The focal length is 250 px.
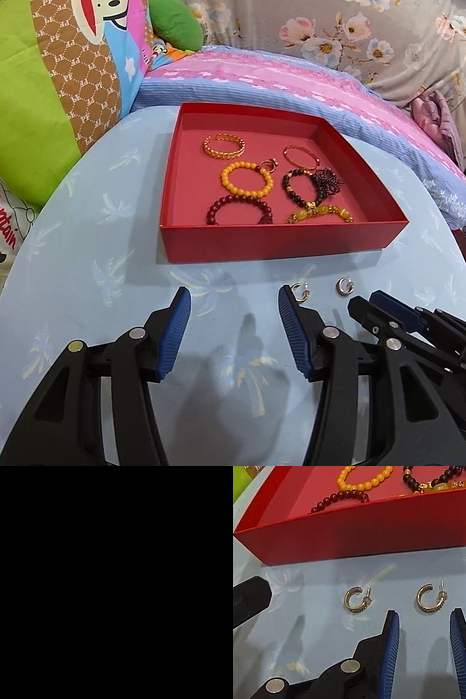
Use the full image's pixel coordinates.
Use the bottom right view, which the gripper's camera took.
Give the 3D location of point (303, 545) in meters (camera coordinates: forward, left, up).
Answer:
(0.188, 0.036, 0.027)

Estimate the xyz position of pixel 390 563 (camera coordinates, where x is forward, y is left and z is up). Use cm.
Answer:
(17.3, -2.9, 1.3)

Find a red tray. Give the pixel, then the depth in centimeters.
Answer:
(406, 532), 15.1 centimeters

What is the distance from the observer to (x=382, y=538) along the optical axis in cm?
16.2

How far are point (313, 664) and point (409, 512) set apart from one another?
11.5 cm

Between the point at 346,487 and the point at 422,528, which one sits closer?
the point at 422,528

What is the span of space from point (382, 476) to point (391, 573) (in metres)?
0.108

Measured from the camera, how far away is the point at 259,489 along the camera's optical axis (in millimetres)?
225

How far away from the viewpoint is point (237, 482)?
378 mm

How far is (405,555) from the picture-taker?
170 mm

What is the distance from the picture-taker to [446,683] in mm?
119

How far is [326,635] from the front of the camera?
0.170 m

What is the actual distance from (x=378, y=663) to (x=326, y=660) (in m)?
0.081

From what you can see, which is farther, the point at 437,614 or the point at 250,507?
the point at 250,507

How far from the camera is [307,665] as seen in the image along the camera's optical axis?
0.541ft

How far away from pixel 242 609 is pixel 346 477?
19.0 centimetres

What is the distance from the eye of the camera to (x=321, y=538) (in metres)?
0.176

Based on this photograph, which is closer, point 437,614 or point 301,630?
point 437,614
